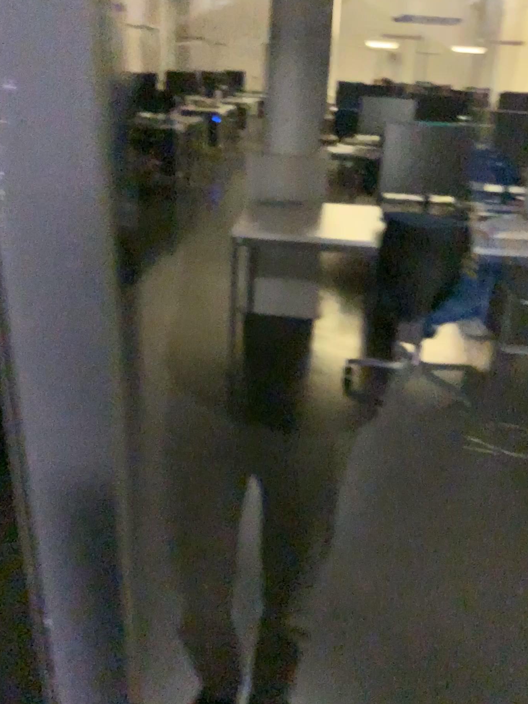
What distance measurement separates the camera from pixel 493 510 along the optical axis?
2287mm

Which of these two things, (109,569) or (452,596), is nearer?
(109,569)

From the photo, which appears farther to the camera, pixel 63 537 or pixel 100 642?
pixel 100 642

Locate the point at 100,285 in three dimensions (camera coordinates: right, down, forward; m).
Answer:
(-0.11, -0.04, 0.41)

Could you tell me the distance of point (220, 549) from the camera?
5.76ft

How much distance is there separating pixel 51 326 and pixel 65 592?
196mm

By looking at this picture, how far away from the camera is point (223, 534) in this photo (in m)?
1.40

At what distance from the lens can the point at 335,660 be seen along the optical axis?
1.67 meters

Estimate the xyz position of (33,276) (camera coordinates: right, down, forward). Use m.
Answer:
(-0.12, -0.04, 0.34)

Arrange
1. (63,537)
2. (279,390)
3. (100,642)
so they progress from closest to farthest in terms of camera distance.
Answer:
(63,537) → (100,642) → (279,390)

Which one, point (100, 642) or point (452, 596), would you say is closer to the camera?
point (100, 642)

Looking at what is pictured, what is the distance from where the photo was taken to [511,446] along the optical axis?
271 centimetres

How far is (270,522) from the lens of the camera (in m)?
1.91

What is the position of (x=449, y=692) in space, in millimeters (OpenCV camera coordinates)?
(471, 864, 1599)

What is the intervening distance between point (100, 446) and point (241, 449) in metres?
0.66

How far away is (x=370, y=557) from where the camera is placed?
2.04 metres

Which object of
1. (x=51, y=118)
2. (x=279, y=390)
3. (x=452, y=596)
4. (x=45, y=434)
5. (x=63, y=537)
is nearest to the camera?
(x=51, y=118)

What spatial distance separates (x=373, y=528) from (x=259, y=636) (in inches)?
25.5

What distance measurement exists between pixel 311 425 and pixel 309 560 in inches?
11.5

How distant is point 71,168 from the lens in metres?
0.36

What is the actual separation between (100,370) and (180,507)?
1.84 meters

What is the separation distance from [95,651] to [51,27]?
405mm

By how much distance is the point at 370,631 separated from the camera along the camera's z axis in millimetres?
1766
